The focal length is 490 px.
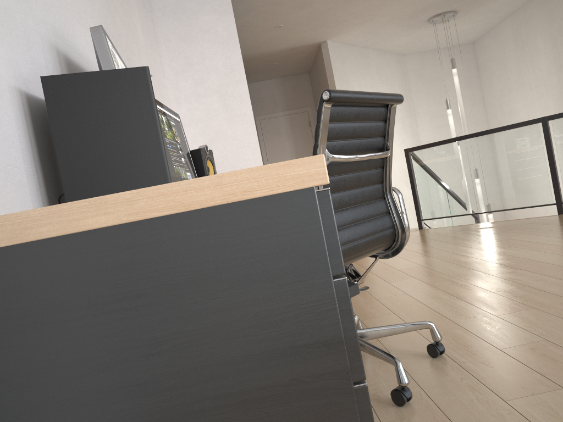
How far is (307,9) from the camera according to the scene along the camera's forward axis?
5.40 m

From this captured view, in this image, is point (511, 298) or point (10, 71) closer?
point (10, 71)

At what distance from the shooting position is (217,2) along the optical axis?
3.63 metres

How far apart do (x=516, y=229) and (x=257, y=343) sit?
14.5 ft

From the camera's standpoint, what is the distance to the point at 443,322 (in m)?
2.23

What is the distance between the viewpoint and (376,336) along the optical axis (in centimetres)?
181

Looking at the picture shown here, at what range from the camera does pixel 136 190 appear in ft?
2.14

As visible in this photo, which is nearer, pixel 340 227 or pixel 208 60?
pixel 340 227

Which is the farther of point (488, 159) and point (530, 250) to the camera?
point (488, 159)

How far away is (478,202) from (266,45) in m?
3.31

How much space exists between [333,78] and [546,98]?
116 inches

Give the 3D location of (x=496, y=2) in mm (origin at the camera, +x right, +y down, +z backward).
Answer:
(2836, -2757, -6442)

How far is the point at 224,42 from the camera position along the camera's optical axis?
364 centimetres

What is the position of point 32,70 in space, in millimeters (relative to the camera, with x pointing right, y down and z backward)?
(-632, -359, -1240)

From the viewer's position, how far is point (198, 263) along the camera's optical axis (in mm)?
659

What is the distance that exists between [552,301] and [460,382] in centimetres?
93

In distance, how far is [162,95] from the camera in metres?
3.38

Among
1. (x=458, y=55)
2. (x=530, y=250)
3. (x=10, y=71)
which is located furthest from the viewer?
(x=458, y=55)

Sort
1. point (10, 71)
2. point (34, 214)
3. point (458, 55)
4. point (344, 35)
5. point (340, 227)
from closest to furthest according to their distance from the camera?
1. point (34, 214)
2. point (10, 71)
3. point (340, 227)
4. point (344, 35)
5. point (458, 55)

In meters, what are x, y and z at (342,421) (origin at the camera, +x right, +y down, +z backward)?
(0.08, 0.29, -0.67)

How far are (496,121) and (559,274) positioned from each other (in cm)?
613

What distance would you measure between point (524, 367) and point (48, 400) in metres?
1.49

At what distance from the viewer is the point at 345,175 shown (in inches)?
64.8
